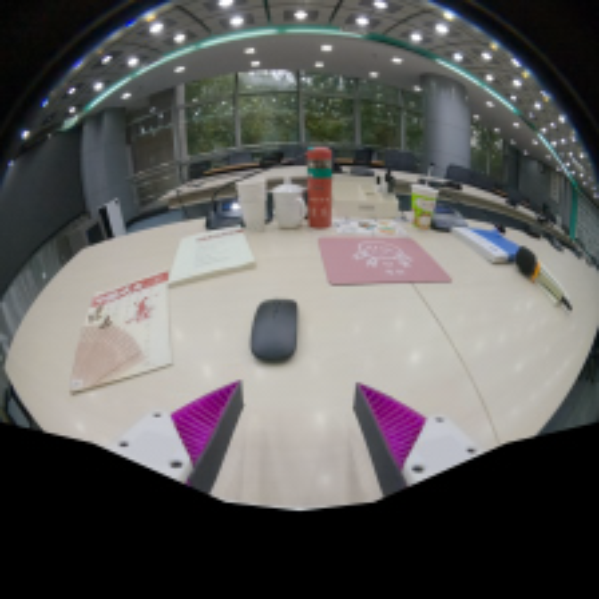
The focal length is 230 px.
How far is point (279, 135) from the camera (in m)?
4.156
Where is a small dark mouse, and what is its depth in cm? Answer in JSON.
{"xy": [276, 322], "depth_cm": 29.4}
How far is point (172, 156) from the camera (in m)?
3.812
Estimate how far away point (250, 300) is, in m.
0.368
